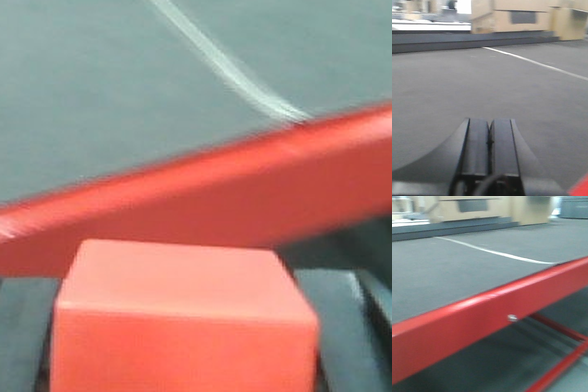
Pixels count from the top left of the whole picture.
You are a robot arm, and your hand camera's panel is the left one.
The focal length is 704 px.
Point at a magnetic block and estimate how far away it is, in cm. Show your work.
Position in the image: (181, 366)
Edge pixels: (51, 366), (315, 375)
Span in the image = √((315 − 51)² + (375 − 366)²) = 264 px
Actual span ≈ 3.2 cm
Distance from the camera = focal length × actual span / span in the image = 704 × 3.2 / 264 = 8.5 cm
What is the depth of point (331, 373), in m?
0.085
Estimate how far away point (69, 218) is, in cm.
50.2
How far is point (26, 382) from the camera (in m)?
0.083
